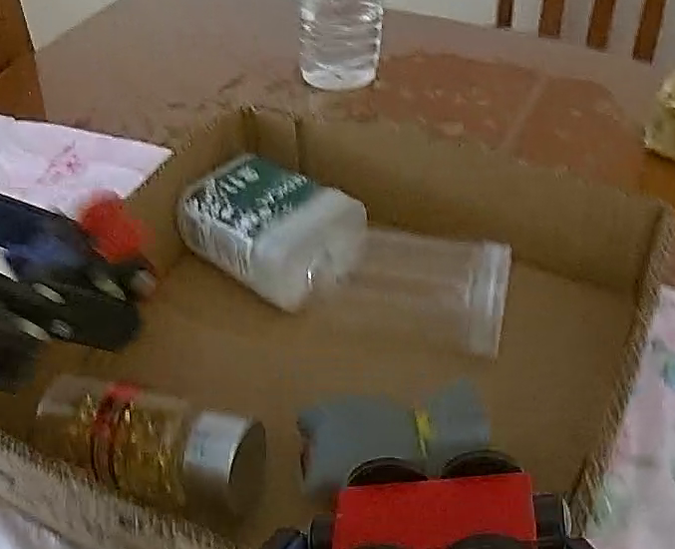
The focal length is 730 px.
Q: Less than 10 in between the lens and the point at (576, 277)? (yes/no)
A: no
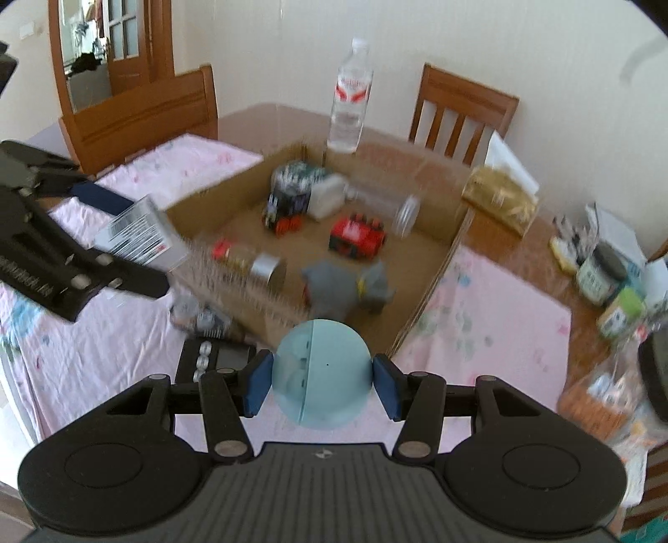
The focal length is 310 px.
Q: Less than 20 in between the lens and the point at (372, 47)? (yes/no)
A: no
